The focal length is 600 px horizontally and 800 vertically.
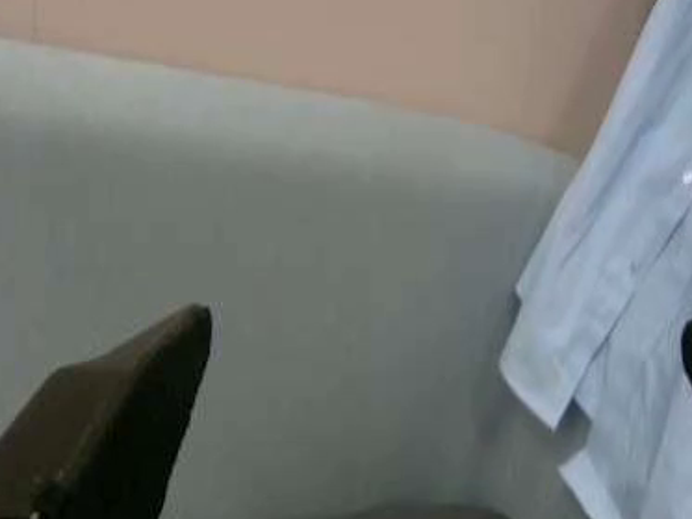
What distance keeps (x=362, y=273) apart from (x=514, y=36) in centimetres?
29.8

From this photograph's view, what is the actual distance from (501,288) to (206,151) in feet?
1.187

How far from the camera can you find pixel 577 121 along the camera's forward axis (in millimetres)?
807

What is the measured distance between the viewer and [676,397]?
0.557 meters

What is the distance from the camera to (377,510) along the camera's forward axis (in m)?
0.763

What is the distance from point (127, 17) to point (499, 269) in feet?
1.449

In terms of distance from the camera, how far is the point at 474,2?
711mm

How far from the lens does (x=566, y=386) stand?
673 mm

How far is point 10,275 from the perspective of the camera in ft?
1.802

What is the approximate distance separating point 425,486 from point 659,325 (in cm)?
33.0

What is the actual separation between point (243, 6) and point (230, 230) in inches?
6.70

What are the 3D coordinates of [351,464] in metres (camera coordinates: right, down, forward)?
(0.007, 0.190, 0.730)

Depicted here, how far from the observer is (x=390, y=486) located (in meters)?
0.758

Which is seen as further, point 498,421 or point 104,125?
point 498,421

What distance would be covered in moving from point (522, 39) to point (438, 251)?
23.4 cm

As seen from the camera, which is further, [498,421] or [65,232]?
[498,421]

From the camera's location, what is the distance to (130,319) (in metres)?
0.594

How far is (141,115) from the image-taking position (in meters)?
0.555

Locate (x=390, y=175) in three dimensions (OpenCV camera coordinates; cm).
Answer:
(4.8, -6.6, 64.7)

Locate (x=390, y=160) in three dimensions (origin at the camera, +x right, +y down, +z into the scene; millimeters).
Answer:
(48, -78, 647)
